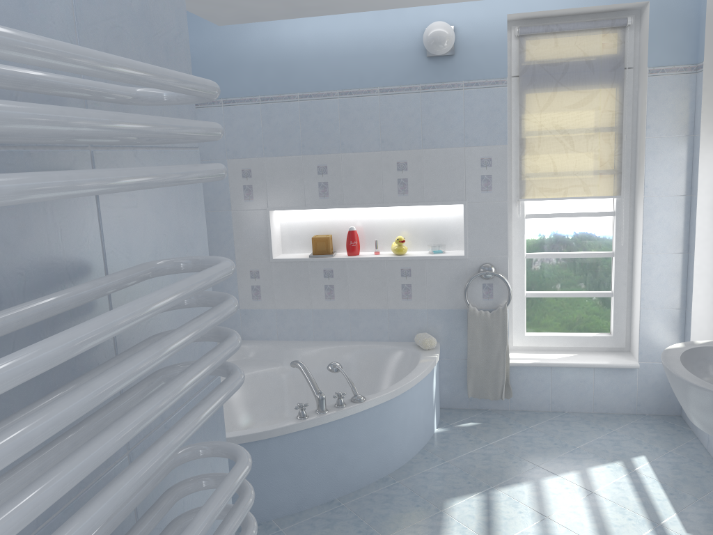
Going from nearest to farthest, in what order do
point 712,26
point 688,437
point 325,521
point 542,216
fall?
point 325,521
point 712,26
point 688,437
point 542,216

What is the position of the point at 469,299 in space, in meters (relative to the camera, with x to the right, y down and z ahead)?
(0.71, 0.20, 3.87)

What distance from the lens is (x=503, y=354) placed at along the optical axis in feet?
12.5

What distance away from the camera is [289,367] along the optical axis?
391 centimetres

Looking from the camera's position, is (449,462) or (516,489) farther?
(449,462)

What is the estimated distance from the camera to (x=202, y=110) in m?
3.98

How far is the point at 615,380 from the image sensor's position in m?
3.78

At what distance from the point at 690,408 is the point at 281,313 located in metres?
2.59

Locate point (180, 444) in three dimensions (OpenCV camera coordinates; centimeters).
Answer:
(-15, 15, 52)

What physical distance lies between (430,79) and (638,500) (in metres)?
2.50

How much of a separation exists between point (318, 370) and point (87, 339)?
3.57 meters

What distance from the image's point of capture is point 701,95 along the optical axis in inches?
131

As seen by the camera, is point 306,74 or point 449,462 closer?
point 449,462

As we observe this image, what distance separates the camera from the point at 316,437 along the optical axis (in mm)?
2920

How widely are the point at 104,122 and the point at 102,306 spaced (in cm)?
28

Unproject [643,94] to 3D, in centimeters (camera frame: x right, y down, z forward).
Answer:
(164, -99, 354)

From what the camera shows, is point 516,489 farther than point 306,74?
No

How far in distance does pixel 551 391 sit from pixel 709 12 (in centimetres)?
230

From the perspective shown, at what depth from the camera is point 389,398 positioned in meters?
3.16

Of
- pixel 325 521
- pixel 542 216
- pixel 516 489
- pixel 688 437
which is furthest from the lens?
pixel 542 216

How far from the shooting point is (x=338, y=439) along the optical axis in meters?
2.99

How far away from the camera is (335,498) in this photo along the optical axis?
119 inches

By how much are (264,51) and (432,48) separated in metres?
1.07
